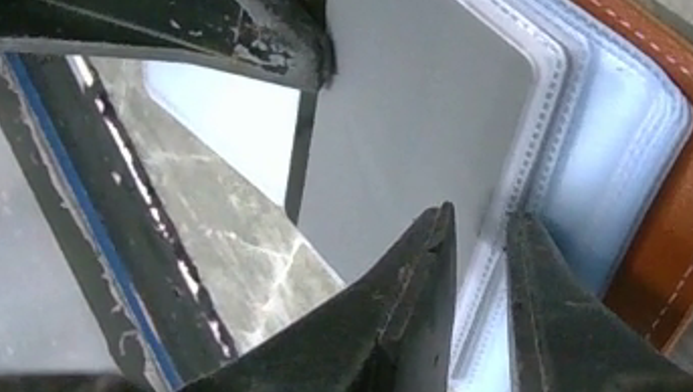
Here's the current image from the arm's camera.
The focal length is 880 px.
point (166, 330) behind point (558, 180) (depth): 0.218 metres
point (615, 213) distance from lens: 0.130 metres
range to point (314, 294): 0.243 metres
